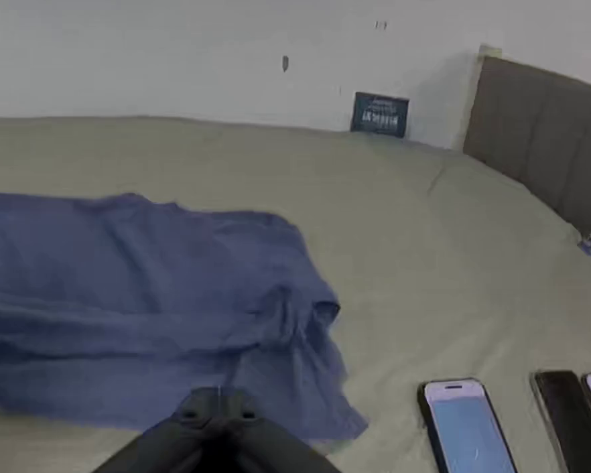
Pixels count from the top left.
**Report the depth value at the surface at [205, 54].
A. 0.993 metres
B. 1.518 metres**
A. 0.993 metres

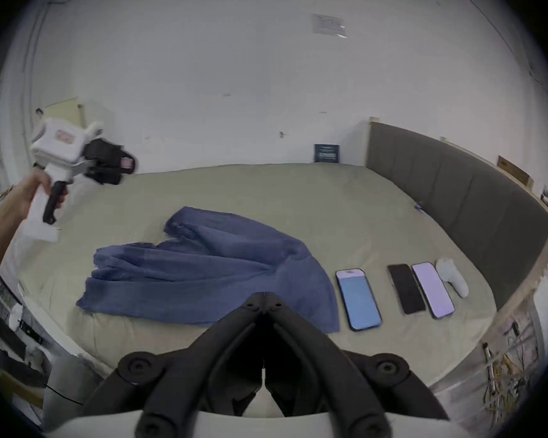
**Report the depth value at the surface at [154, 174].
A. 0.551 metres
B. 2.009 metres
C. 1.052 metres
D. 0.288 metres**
C. 1.052 metres

